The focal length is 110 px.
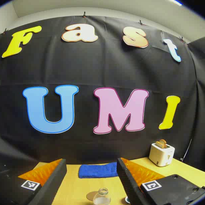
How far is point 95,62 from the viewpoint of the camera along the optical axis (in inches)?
24.53

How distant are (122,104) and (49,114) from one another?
440 millimetres

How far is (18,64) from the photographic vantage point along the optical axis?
1.738ft

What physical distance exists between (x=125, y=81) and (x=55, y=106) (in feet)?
1.473

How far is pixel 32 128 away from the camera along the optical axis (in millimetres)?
560

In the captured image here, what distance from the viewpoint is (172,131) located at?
76.8cm

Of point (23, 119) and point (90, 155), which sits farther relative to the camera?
point (90, 155)

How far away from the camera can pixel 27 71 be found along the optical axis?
54.4cm

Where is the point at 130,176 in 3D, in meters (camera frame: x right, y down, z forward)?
(0.032, 0.087, 0.087)

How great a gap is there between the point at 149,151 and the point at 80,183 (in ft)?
2.047

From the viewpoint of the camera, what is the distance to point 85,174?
538 mm

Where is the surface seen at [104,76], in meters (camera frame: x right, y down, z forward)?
(0.013, -0.177, 0.633)

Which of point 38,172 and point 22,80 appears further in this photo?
point 22,80

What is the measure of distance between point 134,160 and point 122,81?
2.340 feet

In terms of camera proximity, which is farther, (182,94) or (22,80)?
(182,94)

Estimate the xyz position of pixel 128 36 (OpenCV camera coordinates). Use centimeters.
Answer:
(20.6, -57.9, 66.4)

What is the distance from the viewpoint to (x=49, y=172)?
8.9 cm

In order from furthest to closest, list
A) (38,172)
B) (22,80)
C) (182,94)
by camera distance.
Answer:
(182,94)
(22,80)
(38,172)

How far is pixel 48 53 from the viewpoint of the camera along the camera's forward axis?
56.9 centimetres

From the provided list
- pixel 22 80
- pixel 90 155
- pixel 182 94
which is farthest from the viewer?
pixel 182 94

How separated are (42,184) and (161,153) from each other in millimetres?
805

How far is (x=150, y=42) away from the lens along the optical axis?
2.344ft

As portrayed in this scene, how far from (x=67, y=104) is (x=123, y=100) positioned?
0.329m
